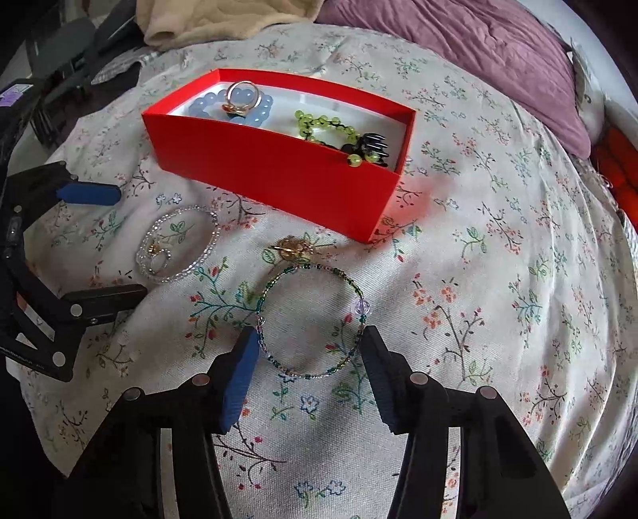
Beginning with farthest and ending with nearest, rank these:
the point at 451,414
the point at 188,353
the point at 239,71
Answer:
the point at 239,71 > the point at 188,353 > the point at 451,414

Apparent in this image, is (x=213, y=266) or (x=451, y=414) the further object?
(x=213, y=266)

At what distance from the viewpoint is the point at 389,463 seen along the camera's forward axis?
89 mm

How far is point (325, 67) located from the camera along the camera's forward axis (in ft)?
0.855

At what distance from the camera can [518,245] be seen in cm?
15.5

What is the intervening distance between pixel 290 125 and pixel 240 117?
0.036 meters

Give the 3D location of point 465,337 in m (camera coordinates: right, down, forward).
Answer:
(0.091, 0.041, 0.121)

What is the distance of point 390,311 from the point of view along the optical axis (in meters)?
0.128

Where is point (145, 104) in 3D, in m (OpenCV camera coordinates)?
(-0.238, -0.236, 0.229)

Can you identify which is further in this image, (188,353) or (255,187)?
(255,187)

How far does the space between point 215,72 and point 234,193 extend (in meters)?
0.131

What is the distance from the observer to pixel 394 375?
0.243ft

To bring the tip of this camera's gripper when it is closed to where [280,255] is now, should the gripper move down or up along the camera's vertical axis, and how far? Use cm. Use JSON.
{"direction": "up", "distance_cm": 4.5}

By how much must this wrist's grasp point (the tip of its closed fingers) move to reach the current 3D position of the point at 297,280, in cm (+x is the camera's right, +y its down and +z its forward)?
(-0.9, -3.1, 0.7)

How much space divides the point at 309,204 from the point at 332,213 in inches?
0.58

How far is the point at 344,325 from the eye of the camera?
12.6 cm

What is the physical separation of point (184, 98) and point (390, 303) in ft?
0.714

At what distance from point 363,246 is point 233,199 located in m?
0.091

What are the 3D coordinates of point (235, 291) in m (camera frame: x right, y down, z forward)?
(-0.043, 0.012, 0.131)

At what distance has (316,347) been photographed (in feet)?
0.394

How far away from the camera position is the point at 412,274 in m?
0.137

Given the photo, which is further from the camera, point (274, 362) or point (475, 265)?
point (475, 265)

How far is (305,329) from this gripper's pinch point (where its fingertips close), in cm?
0.9

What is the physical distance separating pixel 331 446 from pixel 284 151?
145mm

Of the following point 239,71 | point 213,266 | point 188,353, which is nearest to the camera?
point 188,353

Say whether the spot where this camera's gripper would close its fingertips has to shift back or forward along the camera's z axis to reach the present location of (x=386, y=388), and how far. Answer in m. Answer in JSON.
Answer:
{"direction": "back", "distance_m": 0.056}

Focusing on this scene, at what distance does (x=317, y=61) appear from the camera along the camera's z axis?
271 millimetres
